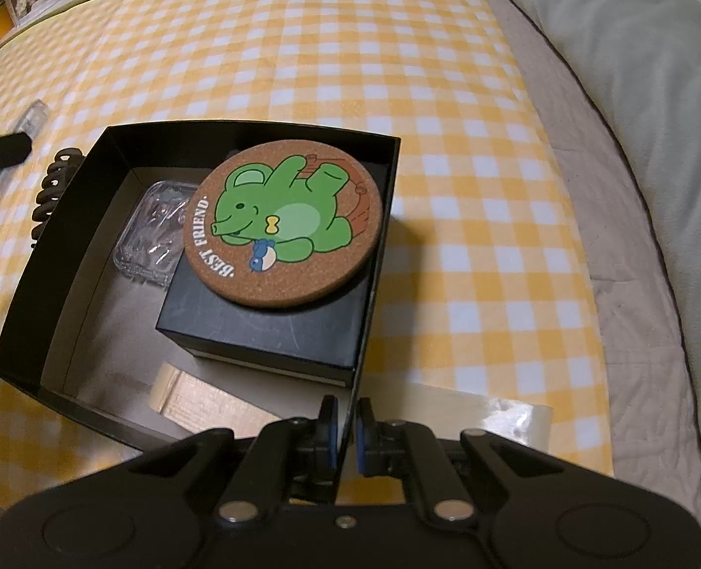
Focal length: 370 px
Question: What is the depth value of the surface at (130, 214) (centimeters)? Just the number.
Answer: 24.2

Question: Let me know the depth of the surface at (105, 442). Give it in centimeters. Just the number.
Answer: 17.4

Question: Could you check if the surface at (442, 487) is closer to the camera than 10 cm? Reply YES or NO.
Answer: YES

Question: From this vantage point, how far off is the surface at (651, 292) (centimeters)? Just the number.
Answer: 22.8

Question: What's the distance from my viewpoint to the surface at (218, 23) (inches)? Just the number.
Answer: 13.3

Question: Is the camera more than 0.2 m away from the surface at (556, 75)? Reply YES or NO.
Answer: YES

